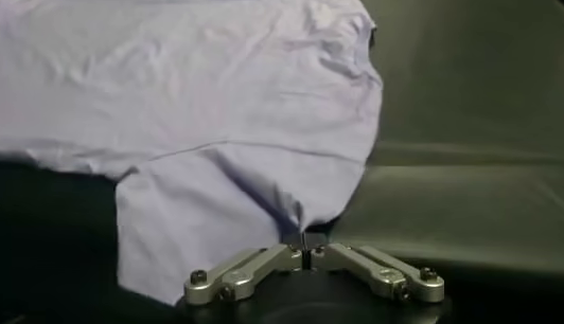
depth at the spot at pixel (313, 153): 308mm.
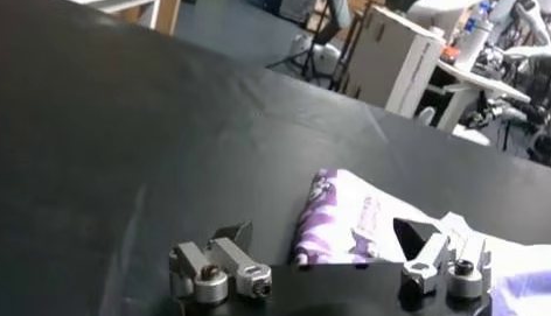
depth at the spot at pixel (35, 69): 370mm.
